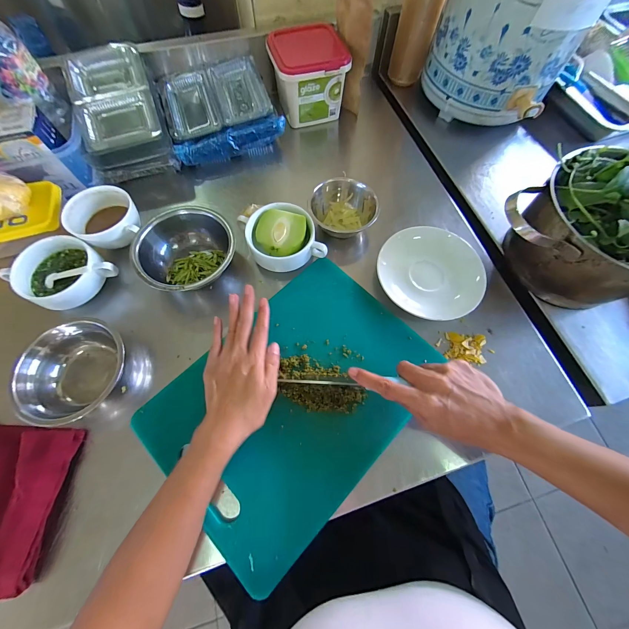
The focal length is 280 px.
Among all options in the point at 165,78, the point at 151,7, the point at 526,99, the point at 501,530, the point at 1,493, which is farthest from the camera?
the point at 501,530

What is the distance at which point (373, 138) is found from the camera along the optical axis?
749 mm

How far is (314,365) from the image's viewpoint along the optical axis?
37.2 centimetres

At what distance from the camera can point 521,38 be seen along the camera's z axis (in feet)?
1.39

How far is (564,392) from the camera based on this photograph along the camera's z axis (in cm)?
38.2

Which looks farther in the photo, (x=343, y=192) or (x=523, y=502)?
(x=523, y=502)

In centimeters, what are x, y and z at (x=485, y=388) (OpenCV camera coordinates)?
(18.2, 7.9, 29.3)

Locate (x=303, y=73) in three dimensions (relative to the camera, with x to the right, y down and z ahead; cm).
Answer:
(-1.9, -41.9, 47.9)

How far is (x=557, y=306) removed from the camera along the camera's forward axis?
42.2 centimetres

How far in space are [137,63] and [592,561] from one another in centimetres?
200.9

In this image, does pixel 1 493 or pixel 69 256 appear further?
pixel 69 256

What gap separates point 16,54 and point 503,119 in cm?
78.9

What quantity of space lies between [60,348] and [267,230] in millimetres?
312

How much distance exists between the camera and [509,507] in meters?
1.11

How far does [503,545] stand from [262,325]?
1.45 metres

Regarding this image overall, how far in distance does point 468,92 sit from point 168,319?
65.9cm

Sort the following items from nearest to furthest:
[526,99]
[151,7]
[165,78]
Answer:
[526,99] → [165,78] → [151,7]

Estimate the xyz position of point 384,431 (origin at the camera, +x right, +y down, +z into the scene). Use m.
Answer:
(0.089, 0.148, 0.347)

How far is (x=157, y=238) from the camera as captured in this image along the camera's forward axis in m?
0.41

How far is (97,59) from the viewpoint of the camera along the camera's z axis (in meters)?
0.46

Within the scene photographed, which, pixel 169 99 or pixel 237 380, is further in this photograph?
pixel 169 99

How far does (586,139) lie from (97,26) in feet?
5.93

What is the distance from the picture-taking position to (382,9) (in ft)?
1.84
